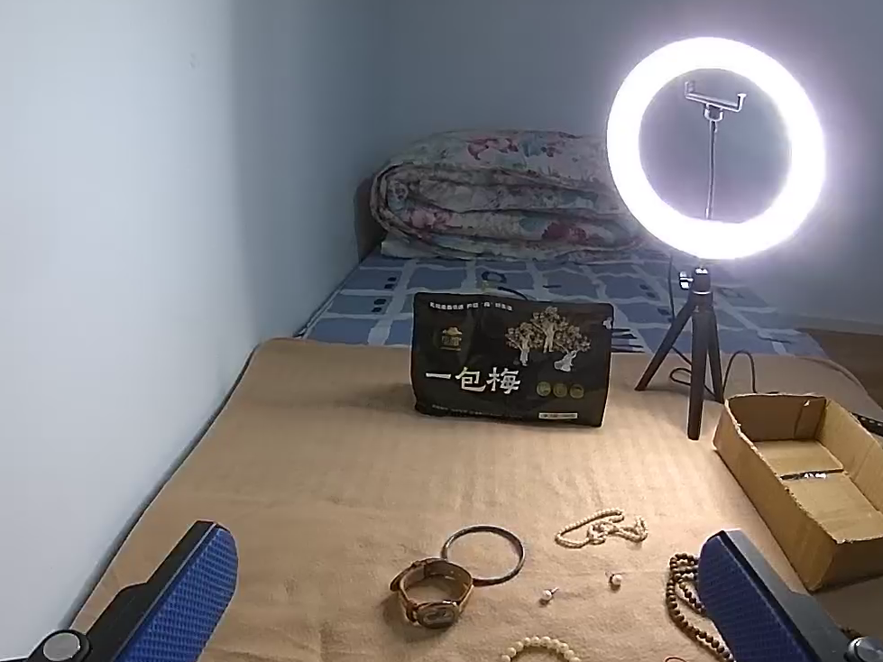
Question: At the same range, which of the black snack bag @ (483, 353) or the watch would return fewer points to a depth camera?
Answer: the watch

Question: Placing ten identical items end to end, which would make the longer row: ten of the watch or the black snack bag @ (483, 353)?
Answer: the black snack bag

